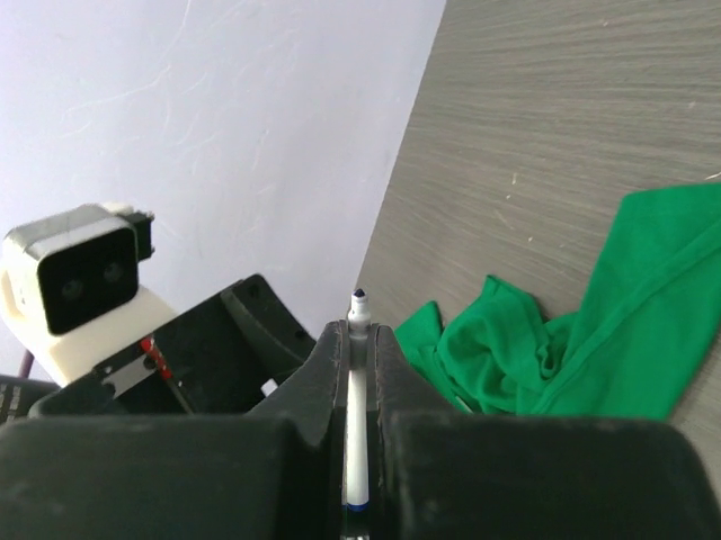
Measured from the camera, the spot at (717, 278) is 28.3cm away.
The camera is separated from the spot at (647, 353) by 30.6cm.
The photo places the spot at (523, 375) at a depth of 35.3cm.
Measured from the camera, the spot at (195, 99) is 61.3cm away.
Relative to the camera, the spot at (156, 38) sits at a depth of 57.4cm.
